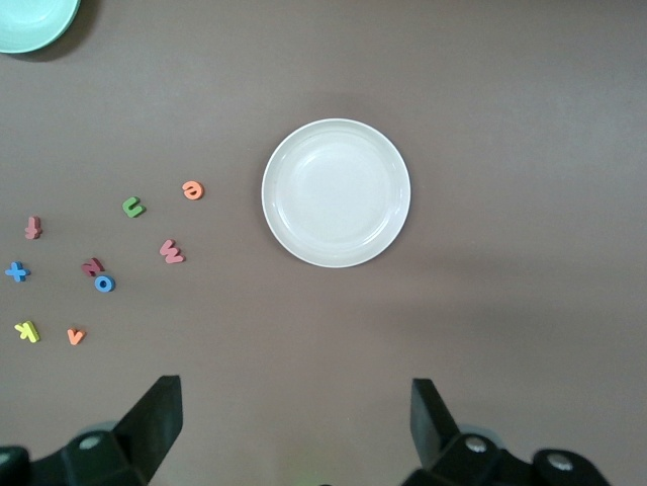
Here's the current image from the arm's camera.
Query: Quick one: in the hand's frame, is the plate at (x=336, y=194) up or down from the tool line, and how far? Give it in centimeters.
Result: 8.4 cm up
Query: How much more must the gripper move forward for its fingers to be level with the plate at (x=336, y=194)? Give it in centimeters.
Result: 39.0 cm
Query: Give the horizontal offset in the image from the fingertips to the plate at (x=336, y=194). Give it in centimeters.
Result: 2.8 cm to the right
